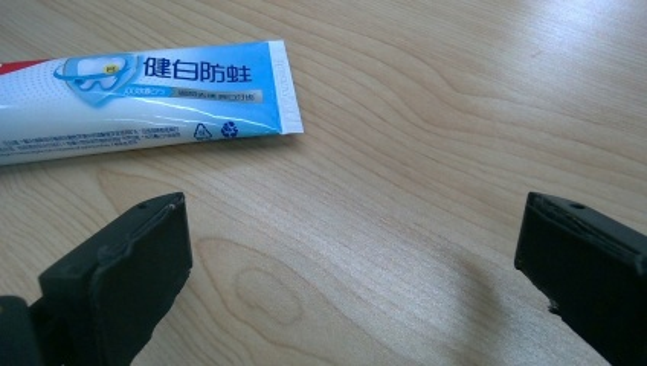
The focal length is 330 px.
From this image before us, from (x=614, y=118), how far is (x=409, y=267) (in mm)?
115

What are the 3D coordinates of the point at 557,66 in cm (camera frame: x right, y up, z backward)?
(11.4, 5.6, -15.9)

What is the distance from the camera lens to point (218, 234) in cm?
12.1

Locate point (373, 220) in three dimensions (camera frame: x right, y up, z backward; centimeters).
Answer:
(1.8, -1.4, -12.2)

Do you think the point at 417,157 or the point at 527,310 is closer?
the point at 527,310

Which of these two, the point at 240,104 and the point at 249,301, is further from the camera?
the point at 240,104

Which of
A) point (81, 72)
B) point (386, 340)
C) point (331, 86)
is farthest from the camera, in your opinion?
point (331, 86)

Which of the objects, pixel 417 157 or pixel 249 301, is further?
pixel 417 157

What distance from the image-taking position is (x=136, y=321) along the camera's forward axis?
6.6 centimetres

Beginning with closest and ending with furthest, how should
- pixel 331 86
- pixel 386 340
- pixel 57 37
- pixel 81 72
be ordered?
pixel 386 340
pixel 81 72
pixel 331 86
pixel 57 37

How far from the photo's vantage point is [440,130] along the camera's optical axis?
0.142 metres

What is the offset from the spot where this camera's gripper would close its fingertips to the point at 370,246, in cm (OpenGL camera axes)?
(0.8, -1.6, -0.5)

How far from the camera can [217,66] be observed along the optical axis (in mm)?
144

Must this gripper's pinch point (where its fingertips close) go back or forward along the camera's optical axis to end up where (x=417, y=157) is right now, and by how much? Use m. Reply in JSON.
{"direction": "forward", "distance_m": 0.023}

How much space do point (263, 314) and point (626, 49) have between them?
20.9cm

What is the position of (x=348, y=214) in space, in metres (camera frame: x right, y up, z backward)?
(0.010, -0.012, -0.123)

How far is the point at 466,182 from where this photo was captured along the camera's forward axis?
129 millimetres

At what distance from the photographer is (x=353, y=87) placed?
0.157 m

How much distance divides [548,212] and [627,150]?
9.7 centimetres

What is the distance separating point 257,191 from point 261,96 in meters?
0.041

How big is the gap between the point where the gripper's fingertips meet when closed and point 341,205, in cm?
1.3

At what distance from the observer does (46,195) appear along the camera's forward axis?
0.432 ft

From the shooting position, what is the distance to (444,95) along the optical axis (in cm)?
15.2

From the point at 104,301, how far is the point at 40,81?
110mm

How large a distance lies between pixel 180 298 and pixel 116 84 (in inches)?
3.30

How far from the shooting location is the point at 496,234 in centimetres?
11.7

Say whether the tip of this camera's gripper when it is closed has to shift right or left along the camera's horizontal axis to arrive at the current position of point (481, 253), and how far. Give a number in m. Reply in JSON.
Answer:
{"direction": "right", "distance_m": 0.046}
